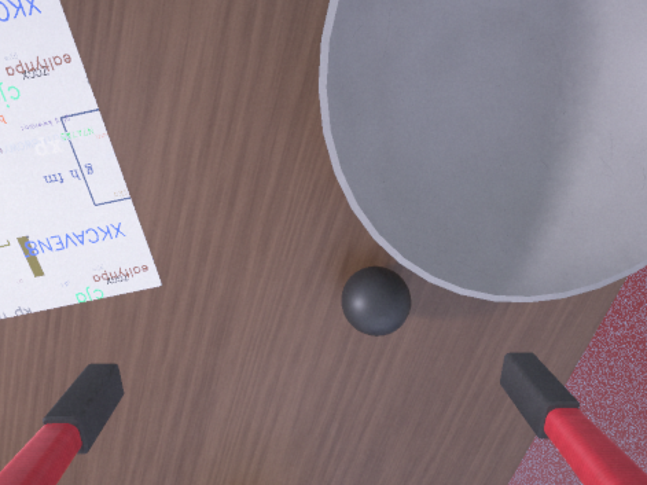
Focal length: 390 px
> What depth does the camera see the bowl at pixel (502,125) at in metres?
0.213
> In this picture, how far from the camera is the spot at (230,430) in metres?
0.272
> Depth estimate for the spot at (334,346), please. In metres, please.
0.255
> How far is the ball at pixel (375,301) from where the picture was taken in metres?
0.204
